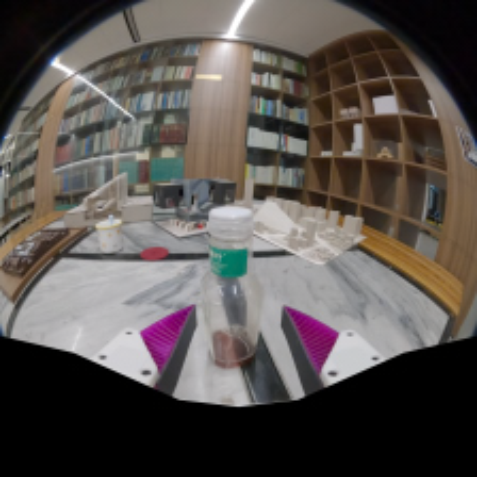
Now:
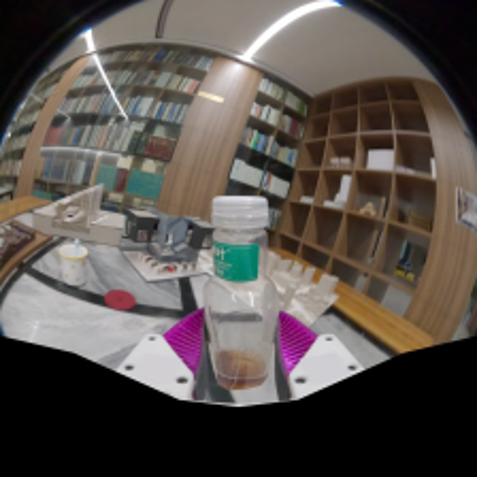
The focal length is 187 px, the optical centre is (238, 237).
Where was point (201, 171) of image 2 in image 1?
[218, 145]
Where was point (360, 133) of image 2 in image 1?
[360, 82]
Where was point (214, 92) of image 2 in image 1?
[210, 72]
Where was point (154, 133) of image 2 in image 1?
[164, 121]
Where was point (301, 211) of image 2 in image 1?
[323, 166]
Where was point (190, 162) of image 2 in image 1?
[206, 140]
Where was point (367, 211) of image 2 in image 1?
[384, 155]
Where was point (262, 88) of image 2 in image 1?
[256, 58]
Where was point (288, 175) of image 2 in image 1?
[304, 133]
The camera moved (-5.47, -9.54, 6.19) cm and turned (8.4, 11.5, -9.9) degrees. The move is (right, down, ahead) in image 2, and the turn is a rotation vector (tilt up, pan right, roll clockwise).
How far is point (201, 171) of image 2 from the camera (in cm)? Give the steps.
Match in image 1: (218, 145)
Lens distortion: too large to triangulate
Estimated depth ≈ 210.9 cm
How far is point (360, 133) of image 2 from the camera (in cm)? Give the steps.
Match in image 1: (360, 82)
Lens distortion: too large to triangulate
Estimated depth ≈ 150.8 cm
